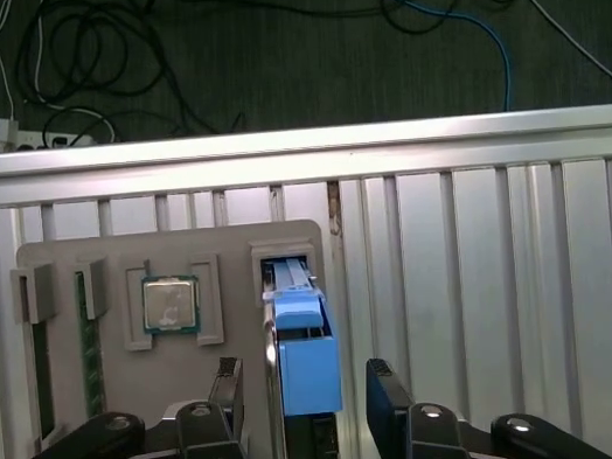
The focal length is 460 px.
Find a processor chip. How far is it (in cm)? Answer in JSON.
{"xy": [171, 296], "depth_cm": 29.9}
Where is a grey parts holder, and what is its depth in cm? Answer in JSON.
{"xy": [150, 371], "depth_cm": 30.9}
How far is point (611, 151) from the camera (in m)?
0.325
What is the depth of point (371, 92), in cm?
116.8
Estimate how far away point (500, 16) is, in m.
1.172
